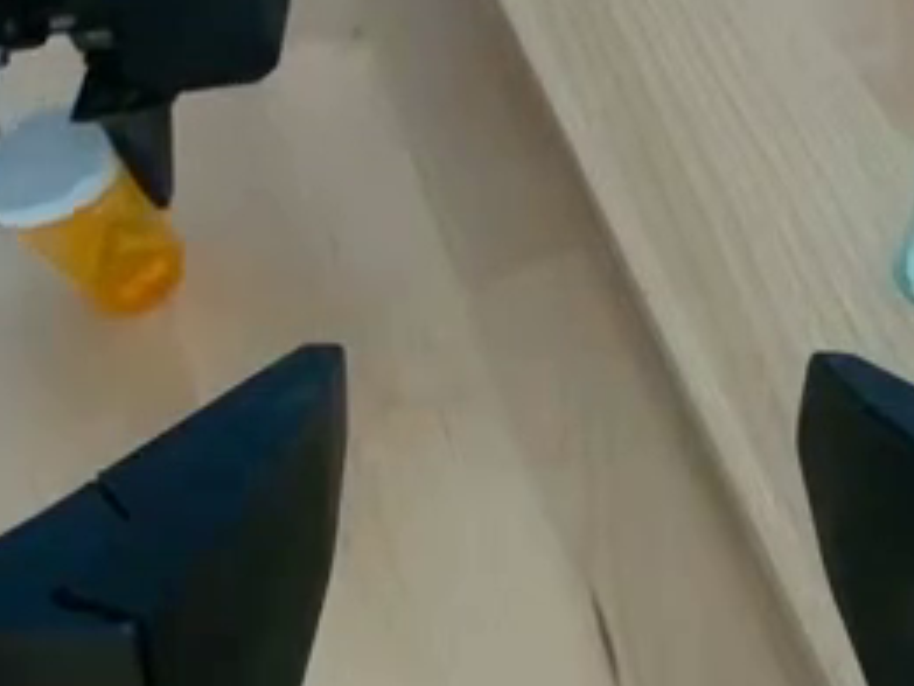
Question: How wide does the orange bottle at pixel x=57, y=194 measure? Tell me briefly.
Answer: 1.5 in or so.

